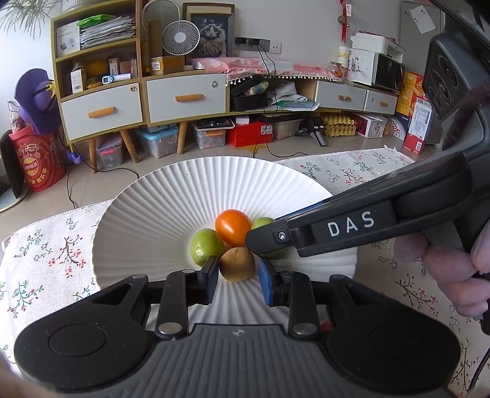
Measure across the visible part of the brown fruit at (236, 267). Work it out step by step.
Physical size ≈ 2.4 cm
Opposite edges: (234, 247), (239, 282)
Apparent size = √((239 - 234)² + (282 - 247)²) = 35 px
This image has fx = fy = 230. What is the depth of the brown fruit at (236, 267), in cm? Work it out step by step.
Depth = focal length × physical size / apparent size = 230 × 2.4 / 35 = 15.8 cm
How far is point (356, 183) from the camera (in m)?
0.308
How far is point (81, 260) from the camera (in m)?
0.182
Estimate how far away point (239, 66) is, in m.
0.909
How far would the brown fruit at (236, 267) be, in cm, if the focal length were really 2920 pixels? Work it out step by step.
Depth = focal length × physical size / apparent size = 2920 × 2.4 / 35 = 200.2 cm
